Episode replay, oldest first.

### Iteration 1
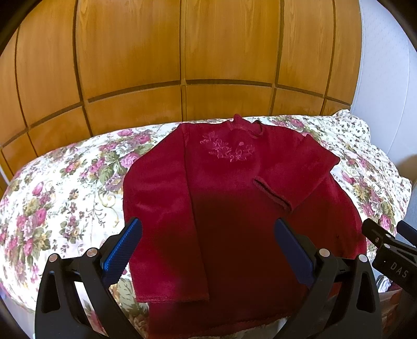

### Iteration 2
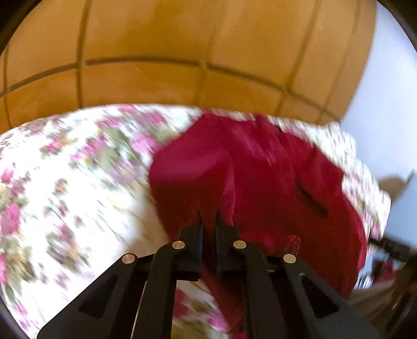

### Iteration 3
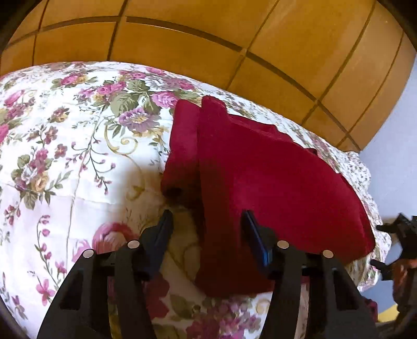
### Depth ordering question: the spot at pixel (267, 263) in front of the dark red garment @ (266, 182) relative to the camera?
Yes.

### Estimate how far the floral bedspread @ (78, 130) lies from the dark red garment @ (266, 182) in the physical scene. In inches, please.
I get 8.7 inches.

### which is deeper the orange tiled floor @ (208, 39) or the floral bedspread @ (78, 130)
The orange tiled floor is further away.

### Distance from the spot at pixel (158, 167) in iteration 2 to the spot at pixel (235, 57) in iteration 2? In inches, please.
Straight line: 17.0 inches.

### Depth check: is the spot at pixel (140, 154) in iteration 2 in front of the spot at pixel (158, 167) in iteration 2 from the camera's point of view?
No.

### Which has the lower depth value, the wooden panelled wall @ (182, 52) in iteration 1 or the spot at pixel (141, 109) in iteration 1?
Should be the wooden panelled wall @ (182, 52) in iteration 1.

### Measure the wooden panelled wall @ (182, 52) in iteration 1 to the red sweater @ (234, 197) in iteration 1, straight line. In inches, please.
They're about 19.4 inches apart.

